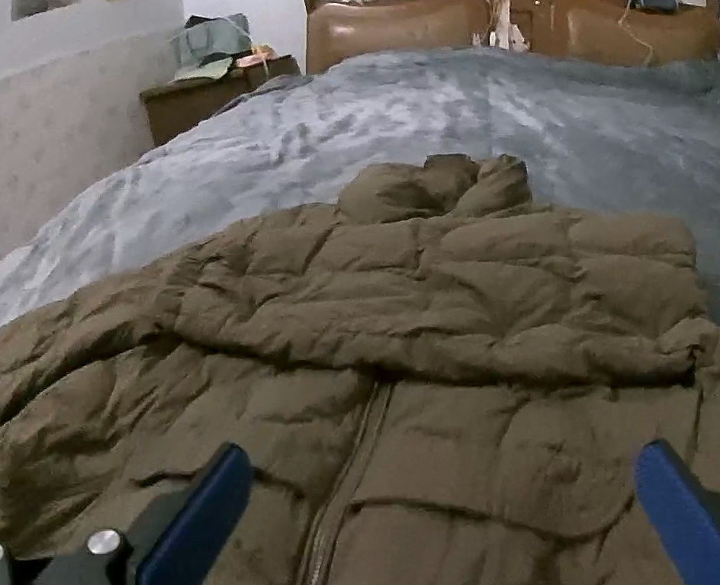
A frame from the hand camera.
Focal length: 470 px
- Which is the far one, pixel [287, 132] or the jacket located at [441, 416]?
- pixel [287, 132]
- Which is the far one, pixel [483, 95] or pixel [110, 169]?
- pixel [110, 169]
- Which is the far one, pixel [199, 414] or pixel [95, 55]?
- pixel [95, 55]
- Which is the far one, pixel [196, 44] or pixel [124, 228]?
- pixel [196, 44]
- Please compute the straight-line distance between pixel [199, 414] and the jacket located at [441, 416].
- around 16.0 cm
